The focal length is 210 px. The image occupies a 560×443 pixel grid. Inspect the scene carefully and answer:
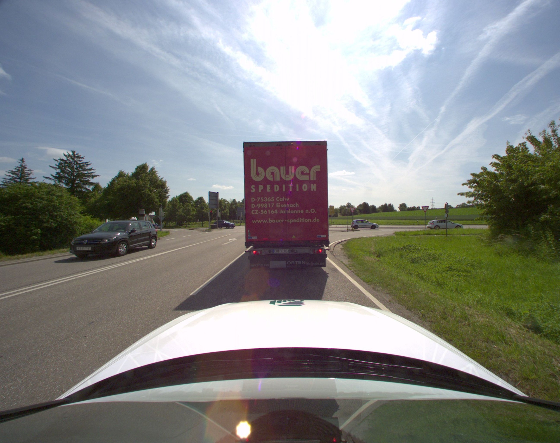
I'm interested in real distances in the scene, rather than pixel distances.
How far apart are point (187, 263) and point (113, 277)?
2162mm

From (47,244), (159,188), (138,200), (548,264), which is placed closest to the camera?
(548,264)

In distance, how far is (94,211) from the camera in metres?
36.6

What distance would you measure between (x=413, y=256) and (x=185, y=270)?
9.12 metres

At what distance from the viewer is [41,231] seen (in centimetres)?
1277

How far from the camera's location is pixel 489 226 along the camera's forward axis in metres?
11.0

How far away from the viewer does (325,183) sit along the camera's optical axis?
251 inches

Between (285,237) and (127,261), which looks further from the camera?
(127,261)

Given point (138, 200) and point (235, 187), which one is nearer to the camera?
point (235, 187)

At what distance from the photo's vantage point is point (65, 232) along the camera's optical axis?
13946 millimetres

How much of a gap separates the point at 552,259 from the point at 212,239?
17993mm

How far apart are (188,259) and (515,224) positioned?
15.1 metres

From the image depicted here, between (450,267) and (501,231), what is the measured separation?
5936mm

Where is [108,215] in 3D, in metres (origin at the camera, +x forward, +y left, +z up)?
(33.01, 27.55, 0.80)

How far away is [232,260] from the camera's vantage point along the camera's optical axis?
8.29 metres

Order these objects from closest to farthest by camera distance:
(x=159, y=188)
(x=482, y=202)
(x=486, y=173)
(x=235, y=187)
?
(x=235, y=187)
(x=486, y=173)
(x=482, y=202)
(x=159, y=188)

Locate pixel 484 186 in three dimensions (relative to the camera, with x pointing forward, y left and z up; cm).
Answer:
(1071, -1026, 169)

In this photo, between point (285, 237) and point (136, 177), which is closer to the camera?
point (285, 237)

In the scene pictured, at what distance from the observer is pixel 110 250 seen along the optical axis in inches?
363

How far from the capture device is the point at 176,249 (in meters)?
11.3

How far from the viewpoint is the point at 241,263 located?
7.54m

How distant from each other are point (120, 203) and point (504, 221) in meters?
36.4

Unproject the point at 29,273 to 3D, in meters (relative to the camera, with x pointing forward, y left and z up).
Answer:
(6.37, 7.73, -1.60)
